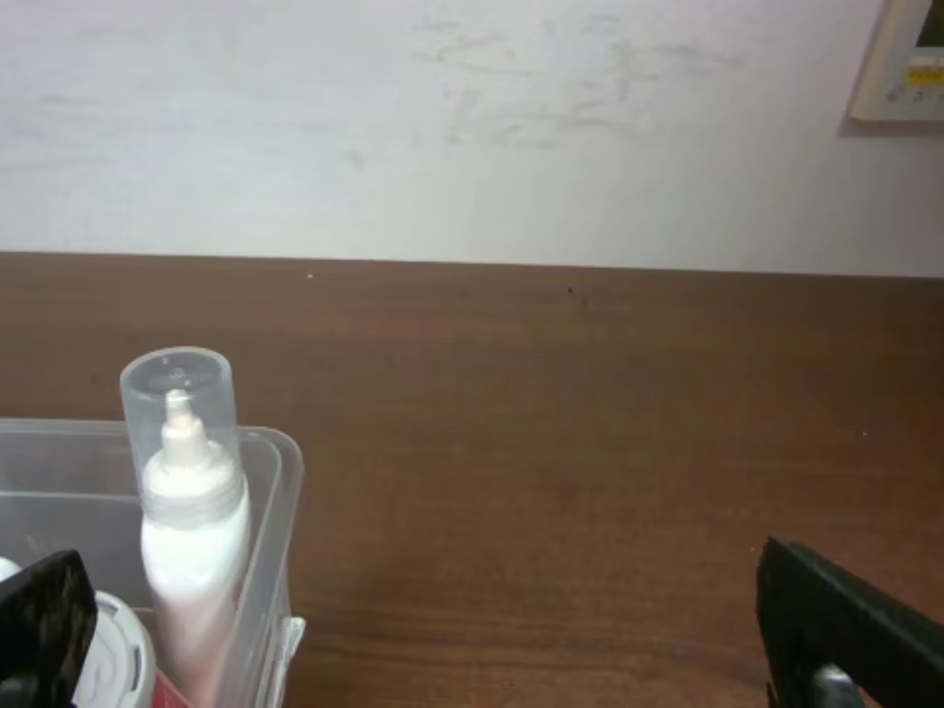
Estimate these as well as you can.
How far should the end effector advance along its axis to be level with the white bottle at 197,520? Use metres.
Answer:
Around 0.076 metres forward.
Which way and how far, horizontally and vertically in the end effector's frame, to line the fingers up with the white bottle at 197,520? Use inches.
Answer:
Shift 2.3 inches left and 2.0 inches down.
